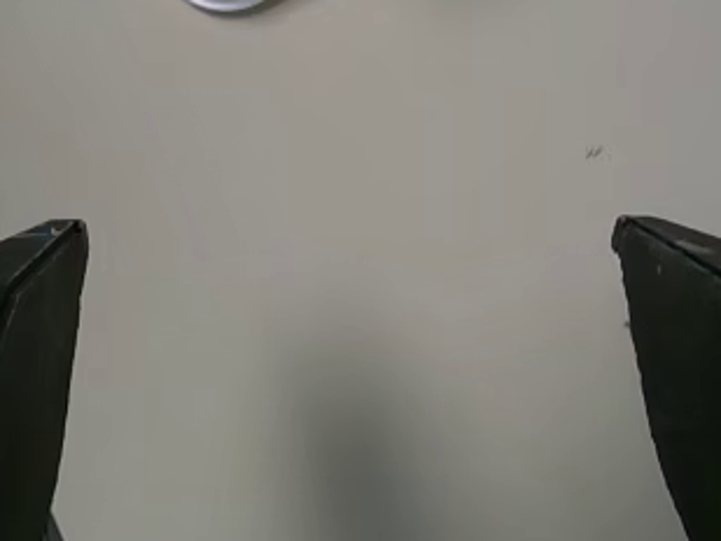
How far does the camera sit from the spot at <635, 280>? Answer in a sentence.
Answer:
Its depth is about 120 mm.
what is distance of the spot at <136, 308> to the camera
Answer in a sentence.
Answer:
I'd estimate 194 mm.
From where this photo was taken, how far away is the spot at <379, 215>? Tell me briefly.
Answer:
195 mm from the camera.
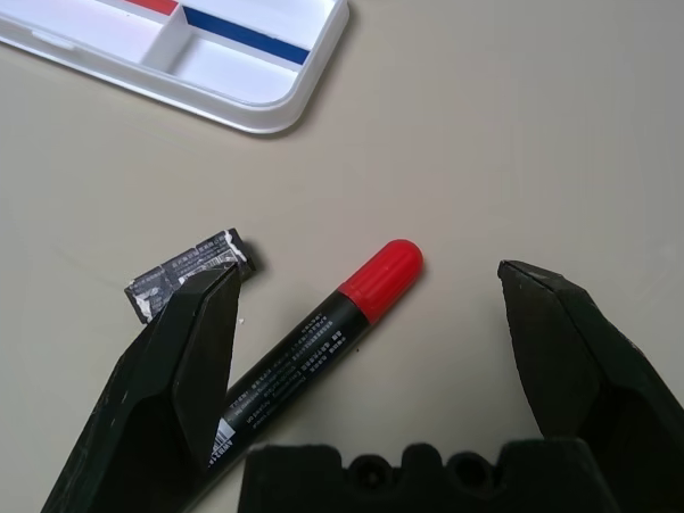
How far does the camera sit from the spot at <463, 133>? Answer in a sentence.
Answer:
Its depth is about 187 mm.
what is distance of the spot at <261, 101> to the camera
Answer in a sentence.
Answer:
I'd estimate 187 mm.
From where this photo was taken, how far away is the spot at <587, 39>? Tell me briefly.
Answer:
207 mm from the camera.
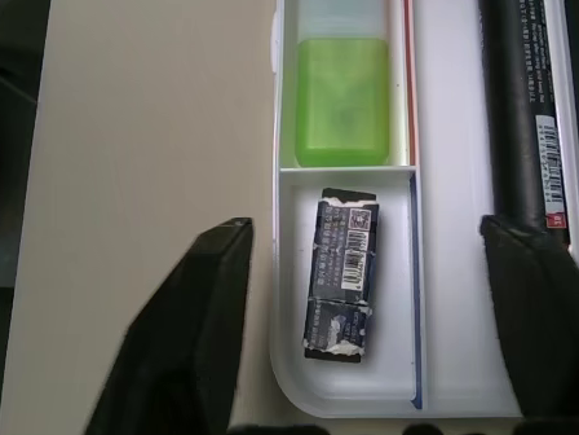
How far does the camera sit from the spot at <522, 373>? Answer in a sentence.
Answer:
Its depth is about 96 mm.
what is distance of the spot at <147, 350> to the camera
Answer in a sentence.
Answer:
I'd estimate 77 mm.
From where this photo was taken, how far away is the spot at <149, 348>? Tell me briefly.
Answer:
77 mm from the camera.
